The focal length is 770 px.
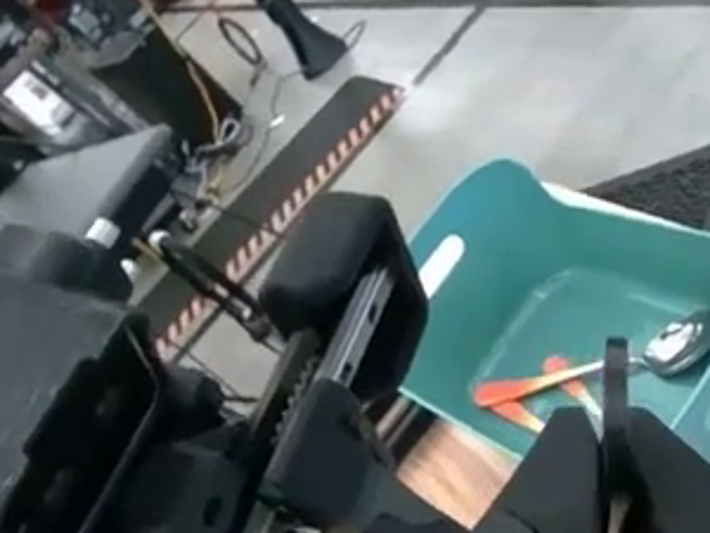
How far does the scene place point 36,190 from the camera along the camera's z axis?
4.184ft

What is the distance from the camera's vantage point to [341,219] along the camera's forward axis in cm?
21.5

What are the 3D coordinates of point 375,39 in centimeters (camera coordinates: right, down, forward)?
(11.1, -106.6, 372.6)

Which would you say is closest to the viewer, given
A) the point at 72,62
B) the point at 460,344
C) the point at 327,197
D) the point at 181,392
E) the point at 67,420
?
the point at 67,420

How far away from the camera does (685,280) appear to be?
48.5 cm

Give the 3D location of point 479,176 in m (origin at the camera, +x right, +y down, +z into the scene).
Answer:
(0.091, -0.066, 0.556)

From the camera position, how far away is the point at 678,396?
462 millimetres

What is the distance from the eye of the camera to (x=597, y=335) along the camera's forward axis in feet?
1.771

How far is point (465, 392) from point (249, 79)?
12.305 ft

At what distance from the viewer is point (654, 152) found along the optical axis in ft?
6.238

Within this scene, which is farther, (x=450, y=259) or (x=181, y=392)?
(x=450, y=259)

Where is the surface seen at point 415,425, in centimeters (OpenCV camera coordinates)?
(4.9, 12.6, 60.6)

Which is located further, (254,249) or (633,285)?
(254,249)

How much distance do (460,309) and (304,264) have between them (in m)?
0.387

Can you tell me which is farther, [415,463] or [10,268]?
[415,463]

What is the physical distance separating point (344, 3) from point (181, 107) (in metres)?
1.102

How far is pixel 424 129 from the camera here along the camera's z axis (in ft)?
9.237

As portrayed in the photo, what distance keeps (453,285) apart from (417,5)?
330.2 cm

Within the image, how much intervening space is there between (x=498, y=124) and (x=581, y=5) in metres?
0.573

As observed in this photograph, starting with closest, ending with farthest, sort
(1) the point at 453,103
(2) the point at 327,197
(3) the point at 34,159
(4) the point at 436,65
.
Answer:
(2) the point at 327,197 → (3) the point at 34,159 → (1) the point at 453,103 → (4) the point at 436,65

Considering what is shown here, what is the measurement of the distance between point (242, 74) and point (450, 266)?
3802mm

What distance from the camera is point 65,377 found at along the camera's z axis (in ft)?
0.493

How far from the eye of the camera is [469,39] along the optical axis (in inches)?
120.62
